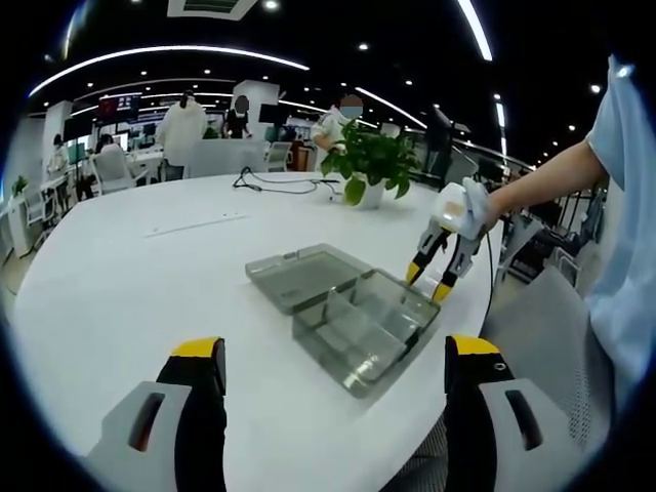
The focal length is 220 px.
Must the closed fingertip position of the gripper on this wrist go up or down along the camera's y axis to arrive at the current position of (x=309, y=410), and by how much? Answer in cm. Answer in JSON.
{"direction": "down", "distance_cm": 9.5}

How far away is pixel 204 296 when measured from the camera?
258 mm

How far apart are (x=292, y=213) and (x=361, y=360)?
1.612ft

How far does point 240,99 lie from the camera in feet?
9.451

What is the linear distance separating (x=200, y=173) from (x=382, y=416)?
1.186 meters

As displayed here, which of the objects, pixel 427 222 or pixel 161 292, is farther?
pixel 427 222

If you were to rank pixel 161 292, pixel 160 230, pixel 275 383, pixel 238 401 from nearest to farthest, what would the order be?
pixel 238 401
pixel 275 383
pixel 161 292
pixel 160 230

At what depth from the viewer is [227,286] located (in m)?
0.288

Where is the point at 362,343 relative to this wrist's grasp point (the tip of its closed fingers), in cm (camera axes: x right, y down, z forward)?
(2.6, 4.2, 8.6)

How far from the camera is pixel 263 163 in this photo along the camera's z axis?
1161 millimetres

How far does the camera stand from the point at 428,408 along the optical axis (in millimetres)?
163

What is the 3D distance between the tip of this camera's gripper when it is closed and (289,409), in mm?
109

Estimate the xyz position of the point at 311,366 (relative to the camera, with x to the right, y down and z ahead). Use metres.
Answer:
(-0.023, 0.129, 0.203)

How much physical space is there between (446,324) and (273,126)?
3862 millimetres

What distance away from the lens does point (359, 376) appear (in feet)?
0.515

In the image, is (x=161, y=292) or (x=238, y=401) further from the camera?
(x=161, y=292)

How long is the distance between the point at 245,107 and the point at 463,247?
13.177 ft

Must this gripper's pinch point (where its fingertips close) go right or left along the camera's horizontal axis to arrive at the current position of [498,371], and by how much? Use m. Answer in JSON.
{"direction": "right", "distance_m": 0.066}

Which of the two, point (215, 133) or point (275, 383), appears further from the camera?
point (215, 133)

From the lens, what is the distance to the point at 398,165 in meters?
0.650

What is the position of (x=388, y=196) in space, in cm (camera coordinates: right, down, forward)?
(28.8, -24.9, 106.7)

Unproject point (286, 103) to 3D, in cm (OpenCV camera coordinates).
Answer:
(-118.9, -363.0, 459.3)

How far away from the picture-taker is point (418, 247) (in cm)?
33.4

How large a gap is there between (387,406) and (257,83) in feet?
19.204

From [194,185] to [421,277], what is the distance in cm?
90.4

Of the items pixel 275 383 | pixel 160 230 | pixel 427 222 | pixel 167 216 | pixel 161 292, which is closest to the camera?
pixel 275 383

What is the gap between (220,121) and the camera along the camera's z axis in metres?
4.349
